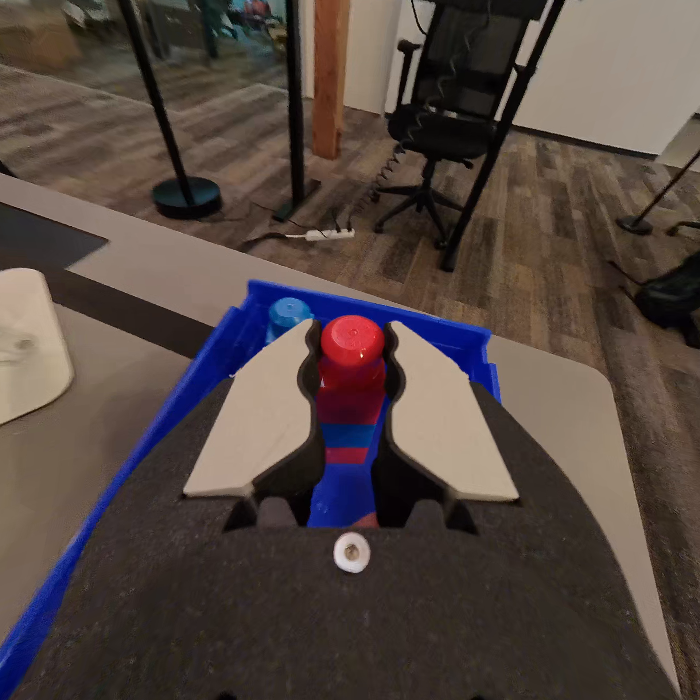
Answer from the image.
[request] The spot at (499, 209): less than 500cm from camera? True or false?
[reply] True.
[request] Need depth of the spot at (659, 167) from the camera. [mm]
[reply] 3089mm.
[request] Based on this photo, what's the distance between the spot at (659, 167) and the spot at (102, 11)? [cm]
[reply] 698.3cm.
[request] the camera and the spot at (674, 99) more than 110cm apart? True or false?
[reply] True.
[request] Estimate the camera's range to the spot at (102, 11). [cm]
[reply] 382.8cm.
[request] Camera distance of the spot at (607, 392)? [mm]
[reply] 347mm.
